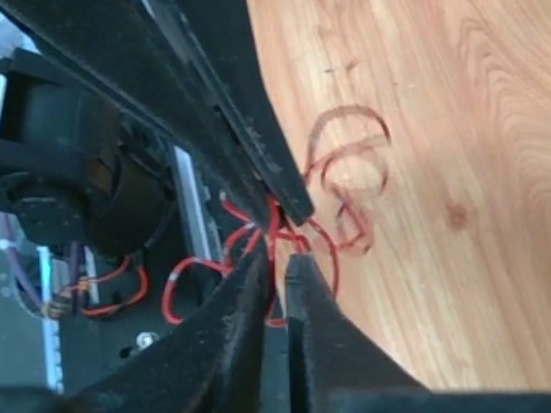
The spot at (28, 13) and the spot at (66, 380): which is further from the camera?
spot at (66, 380)
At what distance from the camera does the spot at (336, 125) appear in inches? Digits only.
18
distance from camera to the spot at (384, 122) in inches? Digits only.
17
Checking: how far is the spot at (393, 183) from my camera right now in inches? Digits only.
17
